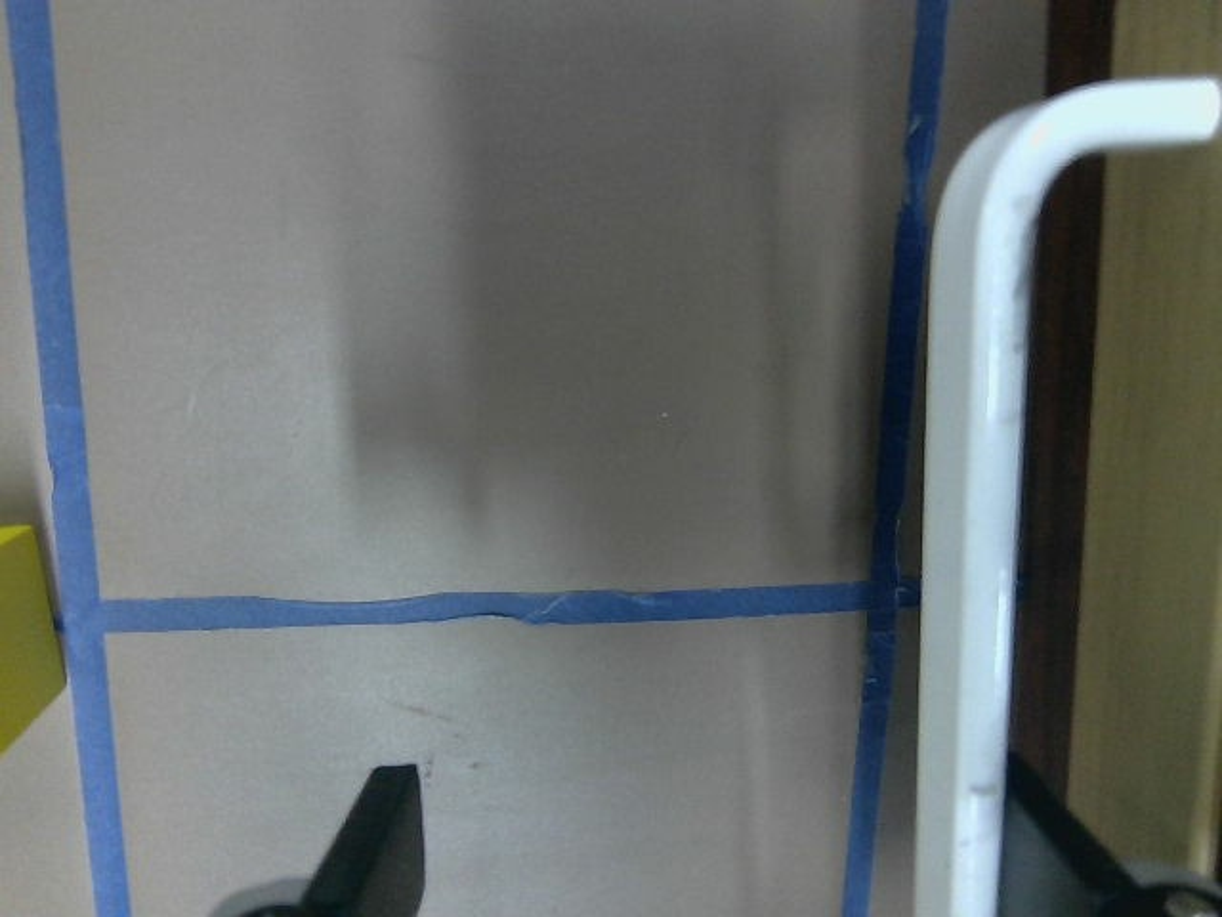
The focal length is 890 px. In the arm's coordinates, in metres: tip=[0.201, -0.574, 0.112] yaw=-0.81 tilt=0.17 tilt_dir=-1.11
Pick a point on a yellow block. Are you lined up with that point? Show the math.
Yellow block: at (31, 663)
Where the gripper would land: (594, 585)
Offset right in the picture: about -0.155 m
Offset up in the picture: about -0.005 m
Picture right, in the arm's axes = (cos(yaw), sin(yaw)) = (cos(-0.81), sin(-0.81)) = (0.689, -0.724)
Picture up, in the arm's axes = (-sin(yaw), cos(yaw)) = (0.724, 0.689)
Move = offset right * picture right + offset up * picture up = -0.155 * (0.689, -0.724) + (-0.005) * (0.724, 0.689) = (-0.110, 0.109) m
Target = tip + move = (0.201, -0.574) + (-0.110, 0.109) = (0.091, -0.465) m
Distance to move = sqrt((-0.110)^2 + 0.109^2) = 0.155 m
Lined up (within 0.02 m)? 0.155 >= 0.02, so no
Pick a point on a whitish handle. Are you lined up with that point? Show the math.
Whitish handle: at (1003, 176)
Where the gripper would land: (594, 585)
Offset right in the picture: about 0.057 m
Offset up in the picture: about 0.105 m
Picture right, in the arm's axes = (cos(yaw), sin(yaw)) = (cos(-0.81), sin(-0.81)) = (0.689, -0.724)
Picture up, in the arm's axes = (-sin(yaw), cos(yaw)) = (0.724, 0.689)
Move = offset right * picture right + offset up * picture up = 0.057 * (0.689, -0.724) + 0.105 * (0.724, 0.689) = (0.115, 0.031) m
Target = tip + move = (0.201, -0.574) + (0.115, 0.031) = (0.316, -0.543) m
Distance to move = sqrt(0.115^2 + 0.031^2) = 0.119 m
Lined up (within 0.02 m)? 0.119 >= 0.02, so no
